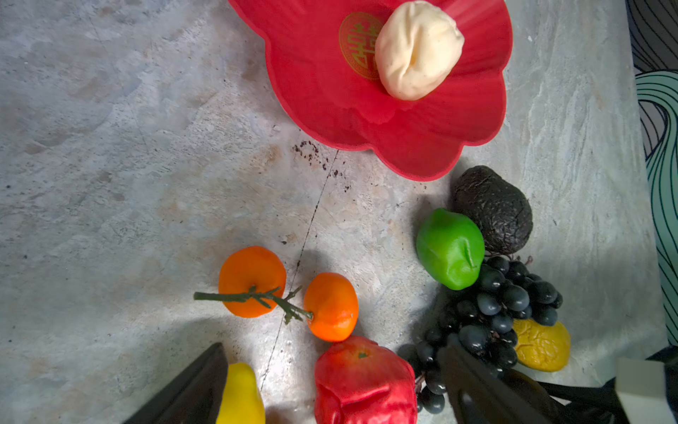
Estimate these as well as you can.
[request] Is the avocado at (491, 200) within a radius of 300 mm around the gripper fingertips?
a) Yes b) No
[reply] a
[request] To center the bowl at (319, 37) on the gripper's axis, what sideways and vertical motion is required?
a) left 10 mm; down 126 mm b) left 10 mm; up 126 mm
[reply] b
[request] What's the horizontal offset of the small wrinkled lemon at (542, 349) from the tool tip in this view?
a) left 199 mm b) right 199 mm
[reply] b
